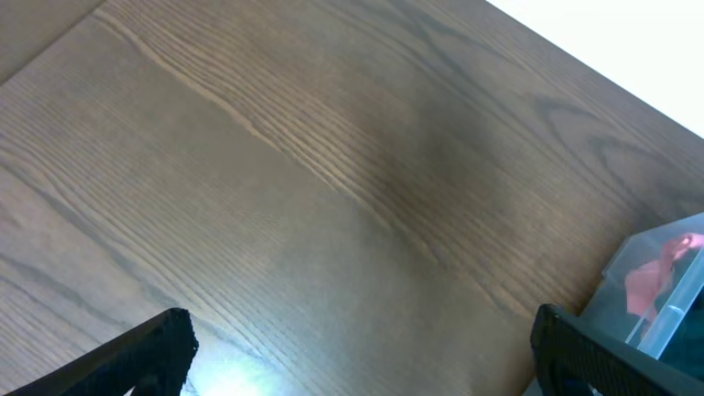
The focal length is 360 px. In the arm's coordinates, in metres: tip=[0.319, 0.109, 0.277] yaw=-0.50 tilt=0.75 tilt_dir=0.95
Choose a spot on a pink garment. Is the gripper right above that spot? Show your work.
Pink garment: at (649, 279)
Going straight down, the gripper lands at: (320, 308)
Error right in the picture ≈ 0.297 m
Error up in the picture ≈ 0.028 m
Picture right, in the arm's axes = (cos(yaw), sin(yaw)) = (cos(-0.50), sin(-0.50)) = (0.878, -0.479)
Picture up, in the arm's axes = (-sin(yaw), cos(yaw)) = (0.479, 0.878)
Move = error right × picture right + error up × picture up = 0.297 × (0.878, -0.479) + 0.028 × (0.479, 0.878) = (0.274, -0.118) m
Target = tip + move = (0.319, 0.109) + (0.274, -0.118) = (0.593, -0.009) m
Length of the move = √(0.274² + (-0.118)²) = 0.298 m
Lined up (within 0.02 m)? 0.298 ≥ 0.02, so no
